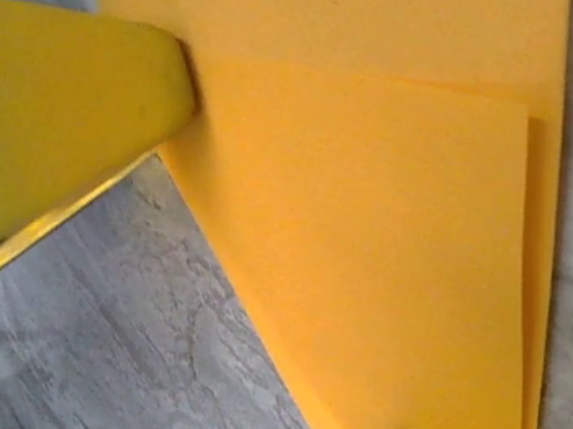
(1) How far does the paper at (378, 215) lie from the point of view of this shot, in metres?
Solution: 0.081 m.
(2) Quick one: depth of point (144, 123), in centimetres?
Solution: 10.1 cm.
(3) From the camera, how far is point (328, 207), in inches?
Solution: 3.5 in.
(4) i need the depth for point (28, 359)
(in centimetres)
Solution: 23.6 cm.
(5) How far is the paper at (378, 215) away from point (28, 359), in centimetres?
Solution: 19.2 cm.
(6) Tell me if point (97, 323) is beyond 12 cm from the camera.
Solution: Yes.
